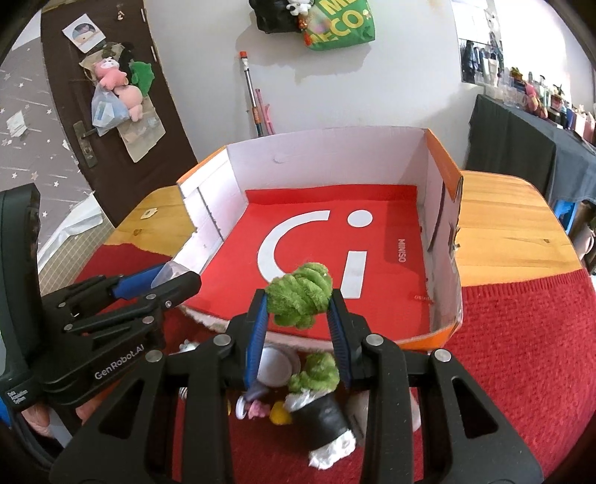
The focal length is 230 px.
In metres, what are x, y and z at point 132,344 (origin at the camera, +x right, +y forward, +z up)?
(-0.075, 0.077, -0.049)

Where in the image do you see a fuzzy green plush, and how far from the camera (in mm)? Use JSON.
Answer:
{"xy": [300, 298], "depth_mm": 109}

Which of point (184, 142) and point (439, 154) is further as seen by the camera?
point (184, 142)

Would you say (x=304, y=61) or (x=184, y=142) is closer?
(x=304, y=61)

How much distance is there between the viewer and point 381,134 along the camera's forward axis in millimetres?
238

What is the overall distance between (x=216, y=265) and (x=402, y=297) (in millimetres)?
217

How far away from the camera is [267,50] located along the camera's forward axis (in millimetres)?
897

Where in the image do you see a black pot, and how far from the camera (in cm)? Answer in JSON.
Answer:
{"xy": [317, 395], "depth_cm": 12.7}

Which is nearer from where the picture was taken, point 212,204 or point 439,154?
point 439,154

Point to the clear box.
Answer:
[170,270]

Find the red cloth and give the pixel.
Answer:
(522, 335)

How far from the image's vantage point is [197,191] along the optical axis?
0.266 meters

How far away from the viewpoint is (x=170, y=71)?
41.19 inches

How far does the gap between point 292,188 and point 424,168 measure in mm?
183

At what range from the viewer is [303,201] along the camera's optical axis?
0.332m

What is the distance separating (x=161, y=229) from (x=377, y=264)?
397 millimetres

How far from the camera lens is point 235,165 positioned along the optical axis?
1.067 ft

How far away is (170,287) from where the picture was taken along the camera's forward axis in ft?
0.444

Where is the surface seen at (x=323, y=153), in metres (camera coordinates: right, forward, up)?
(0.036, 0.282, 0.108)

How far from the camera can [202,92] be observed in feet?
3.740

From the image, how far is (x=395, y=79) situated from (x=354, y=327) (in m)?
1.215
